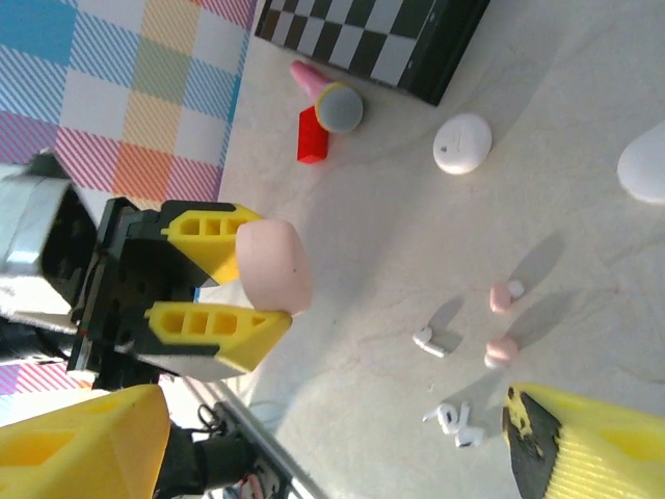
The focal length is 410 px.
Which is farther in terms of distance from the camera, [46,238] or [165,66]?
[165,66]

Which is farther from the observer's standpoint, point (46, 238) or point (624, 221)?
point (624, 221)

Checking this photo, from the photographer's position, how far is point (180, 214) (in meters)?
0.216

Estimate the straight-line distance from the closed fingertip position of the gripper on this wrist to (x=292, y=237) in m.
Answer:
0.101

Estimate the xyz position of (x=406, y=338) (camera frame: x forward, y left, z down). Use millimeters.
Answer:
(370, -72, 79)

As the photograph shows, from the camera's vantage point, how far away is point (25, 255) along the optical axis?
0.140 meters

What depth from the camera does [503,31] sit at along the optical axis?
0.329 meters

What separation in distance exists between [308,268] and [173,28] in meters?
0.680

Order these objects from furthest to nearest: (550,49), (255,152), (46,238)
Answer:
1. (255,152)
2. (550,49)
3. (46,238)

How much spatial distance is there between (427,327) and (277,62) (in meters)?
0.474

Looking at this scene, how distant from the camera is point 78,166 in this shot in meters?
0.647

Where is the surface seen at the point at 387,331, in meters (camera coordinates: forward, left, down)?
(0.390, -0.057, 0.076)

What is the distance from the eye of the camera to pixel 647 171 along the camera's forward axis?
0.222 m

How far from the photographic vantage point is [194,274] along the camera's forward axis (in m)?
0.236

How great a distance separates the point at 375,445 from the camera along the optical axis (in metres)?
0.383

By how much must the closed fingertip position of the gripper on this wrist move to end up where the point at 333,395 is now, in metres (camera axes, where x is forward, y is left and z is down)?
(0.344, -0.004, 0.120)

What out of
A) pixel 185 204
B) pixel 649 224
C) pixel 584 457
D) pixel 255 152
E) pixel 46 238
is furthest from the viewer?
pixel 255 152

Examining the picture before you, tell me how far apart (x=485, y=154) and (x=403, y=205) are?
0.305 ft

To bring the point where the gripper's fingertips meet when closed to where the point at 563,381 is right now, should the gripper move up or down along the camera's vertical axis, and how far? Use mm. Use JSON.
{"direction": "down", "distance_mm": 50}

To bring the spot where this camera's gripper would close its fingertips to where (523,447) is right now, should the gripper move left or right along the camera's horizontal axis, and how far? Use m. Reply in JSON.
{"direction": "right", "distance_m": 0.039}

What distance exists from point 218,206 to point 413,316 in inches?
8.49

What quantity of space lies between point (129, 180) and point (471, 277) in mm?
601

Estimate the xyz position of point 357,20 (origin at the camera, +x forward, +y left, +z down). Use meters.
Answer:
(0.412, -0.031, -0.234)

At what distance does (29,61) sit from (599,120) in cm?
71.5

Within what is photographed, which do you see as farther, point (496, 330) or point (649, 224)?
point (496, 330)

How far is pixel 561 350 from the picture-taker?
0.269 m

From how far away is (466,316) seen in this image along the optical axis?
32.6 centimetres
